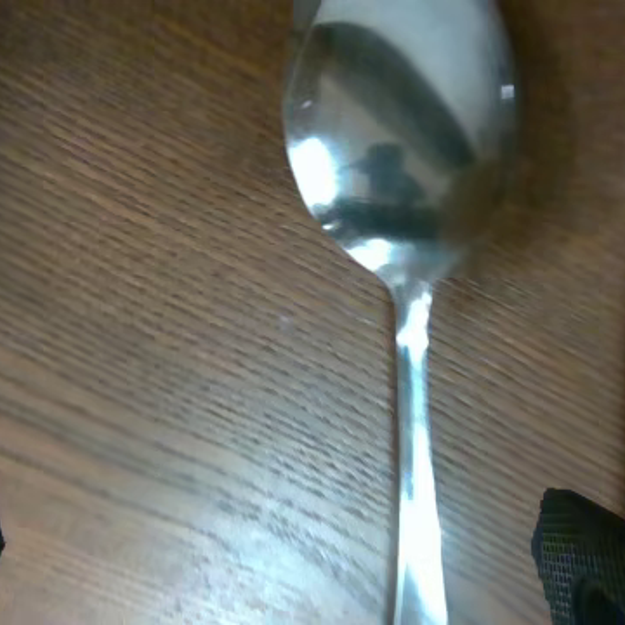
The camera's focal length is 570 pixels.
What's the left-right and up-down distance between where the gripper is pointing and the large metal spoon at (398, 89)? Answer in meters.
Right 0.025 m, up 0.065 m
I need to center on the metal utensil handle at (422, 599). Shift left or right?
Right
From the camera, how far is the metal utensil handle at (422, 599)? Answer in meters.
0.148 m
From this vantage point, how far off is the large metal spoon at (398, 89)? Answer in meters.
0.101 m
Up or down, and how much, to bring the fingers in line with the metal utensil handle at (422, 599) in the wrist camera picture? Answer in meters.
Down 0.060 m
